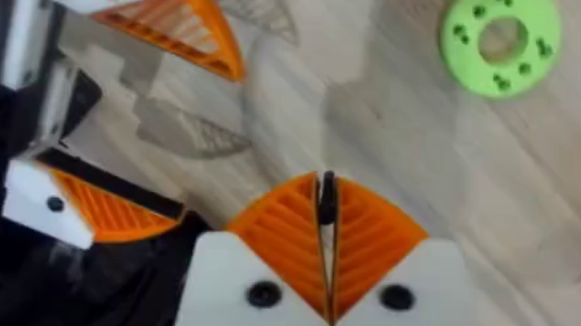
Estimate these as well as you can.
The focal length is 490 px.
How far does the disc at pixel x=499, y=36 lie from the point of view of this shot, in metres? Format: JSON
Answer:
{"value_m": 0.381}
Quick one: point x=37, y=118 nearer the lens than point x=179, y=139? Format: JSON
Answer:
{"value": true}
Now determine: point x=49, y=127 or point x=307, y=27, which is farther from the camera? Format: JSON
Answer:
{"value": "point x=307, y=27"}
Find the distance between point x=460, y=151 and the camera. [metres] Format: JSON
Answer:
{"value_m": 0.422}
